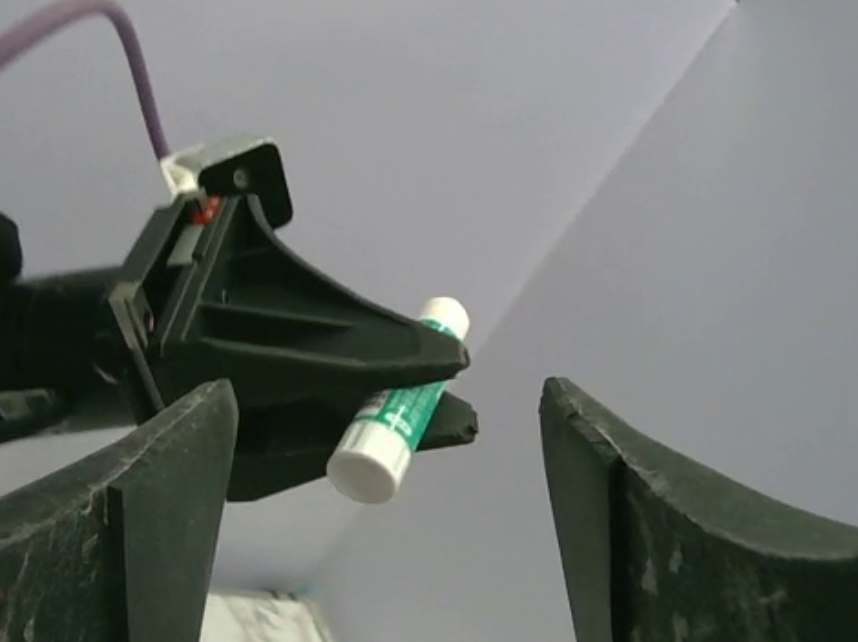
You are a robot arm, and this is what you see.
### Sideways, where's the green-and-white glue stick compared to the fingertips (inches)?
left by 0.2

### What depth does the camera see the green-and-white glue stick at (inches)? Leave out the unit.
7.2

